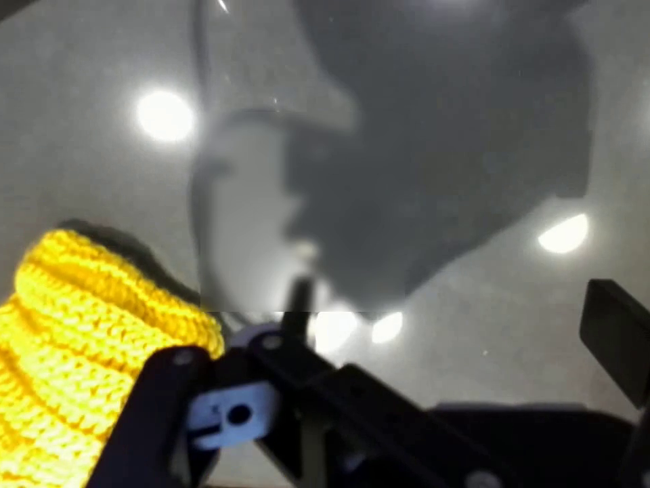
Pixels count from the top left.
So how far away from us is the point at x=260, y=413 in this picture?
11.7 cm.

So how far away from us is the point at x=500, y=150 in this picture?
27.3 cm.

So how far away from us is the point at x=378, y=81 in this picture?
27.1 cm.

So how far away from us is the point at x=384, y=202 in this picture?
27.9 cm.

So how far away from us is the point at x=51, y=451 in this picture?
22.1 cm.

So how far away from us is the point at x=120, y=364 in this picture?
23.4 cm.

